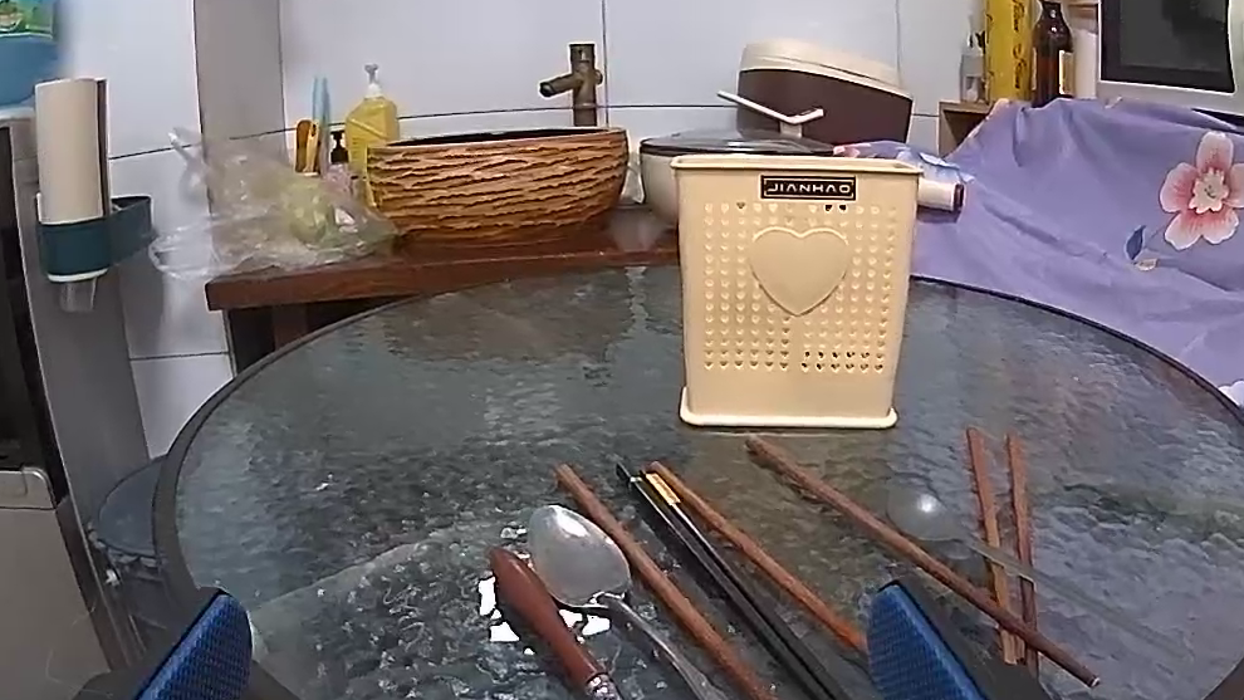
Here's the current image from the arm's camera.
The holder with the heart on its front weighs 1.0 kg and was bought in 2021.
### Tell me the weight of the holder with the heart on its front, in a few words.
1.0 kg

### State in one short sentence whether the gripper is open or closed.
The gripper is open.

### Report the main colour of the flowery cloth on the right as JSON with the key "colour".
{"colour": "purple"}

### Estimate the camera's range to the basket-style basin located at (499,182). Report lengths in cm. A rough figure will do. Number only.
97

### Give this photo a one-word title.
Utensils

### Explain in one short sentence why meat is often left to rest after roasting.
Resting helps the meat keep its juices when it is cut.

